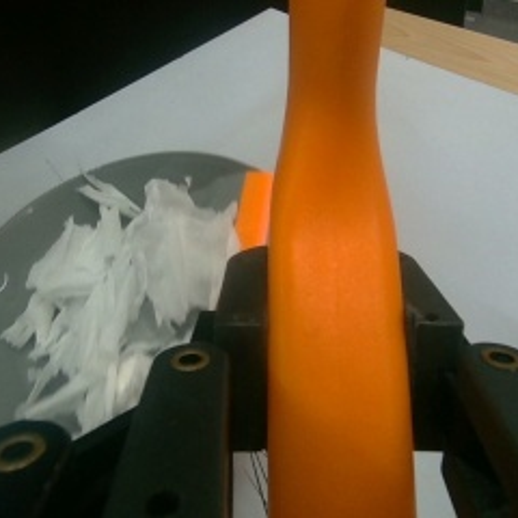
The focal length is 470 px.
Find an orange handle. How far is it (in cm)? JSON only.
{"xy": [337, 419], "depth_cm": 7.2}
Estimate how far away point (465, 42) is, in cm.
44.1
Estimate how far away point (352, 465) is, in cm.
7.1
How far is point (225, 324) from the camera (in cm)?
7.7
